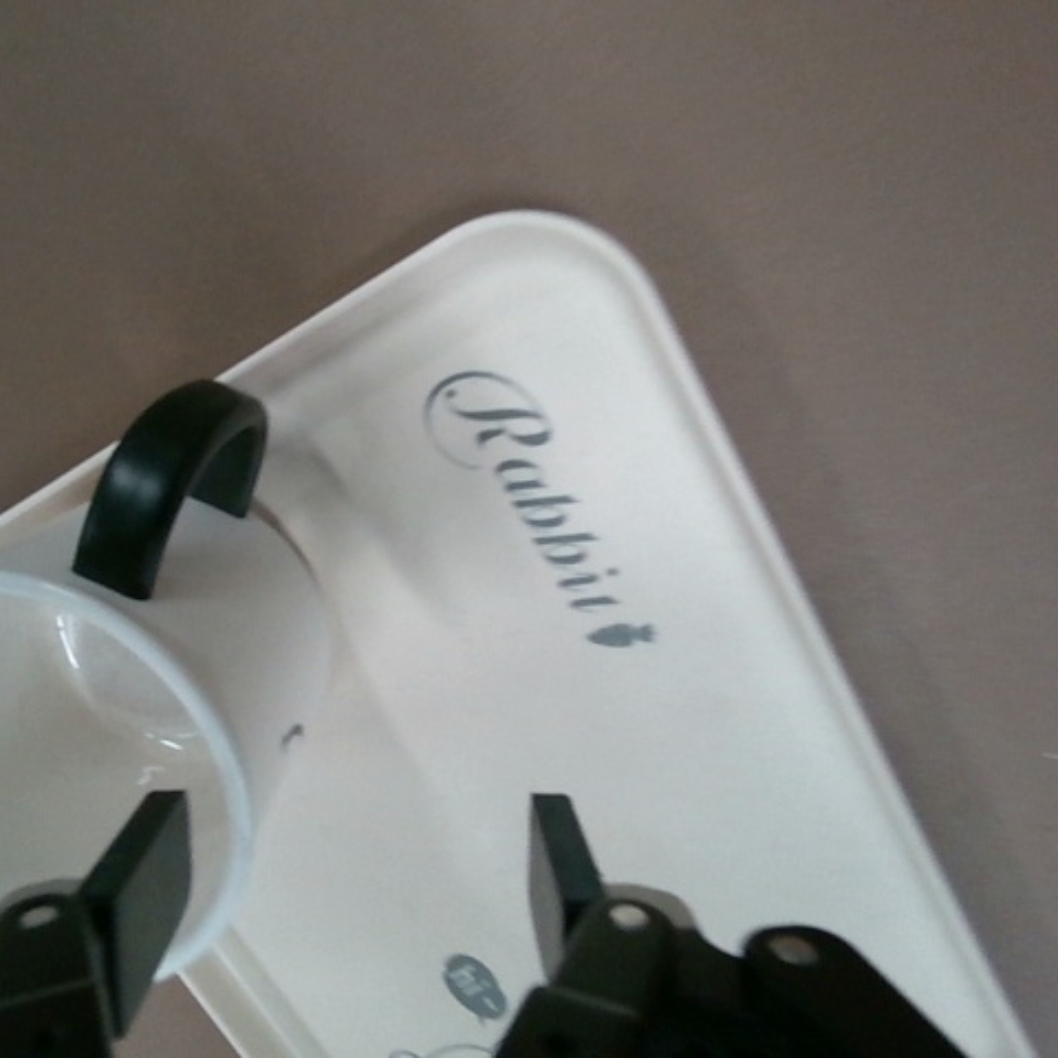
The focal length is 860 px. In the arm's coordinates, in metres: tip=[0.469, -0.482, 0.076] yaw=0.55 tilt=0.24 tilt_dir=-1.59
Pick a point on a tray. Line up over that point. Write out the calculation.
Tray: pixel (666, 660)
Going straight down, the gripper lands at: (411, 675)
Gap right in the picture ≈ 0.069 m
Gap up in the picture ≈ 0.008 m
Picture right, in the arm's axes = (cos(yaw), sin(yaw)) = (cos(0.55), sin(0.55)) = (0.853, 0.523)
Picture up, in the arm's axes = (-sin(yaw), cos(yaw)) = (-0.523, 0.853)
Move = gap right × picture right + gap up × picture up = 0.069 × (0.853, 0.523) + 0.008 × (-0.523, 0.853) = (0.055, 0.043) m
New position = tip + move = (0.469, -0.482) + (0.055, 0.043) = (0.524, -0.439) m
Distance to move = √(0.055² + 0.043²) = 0.070 m
Already lined up (within 0.02 m)? 0.070 ≥ 0.02, so no
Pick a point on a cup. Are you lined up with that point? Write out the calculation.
Cup: pixel (65, 726)
Going straight down, the gripper lands at: (411, 675)
Gap right in the picture ≈ -0.096 m
Gap up in the picture ≈ -0.011 m
Picture right, in the arm's axes = (cos(yaw), sin(yaw)) = (cos(0.55), sin(0.55)) = (0.853, 0.523)
Picture up, in the arm's axes = (-sin(yaw), cos(yaw)) = (-0.523, 0.853)
Move = gap right × picture right + gap up × picture up = -0.096 × (0.853, 0.523) + (-0.011) × (-0.523, 0.853) = (-0.076, -0.060) m
New position = tip + move = (0.469, -0.482) + (-0.076, -0.060) = (0.393, -0.542) m
Distance to move = √((-0.076)² + (-0.060)²) = 0.097 m
Lined up (within 0.02 m)? 0.097 ≥ 0.02, so no
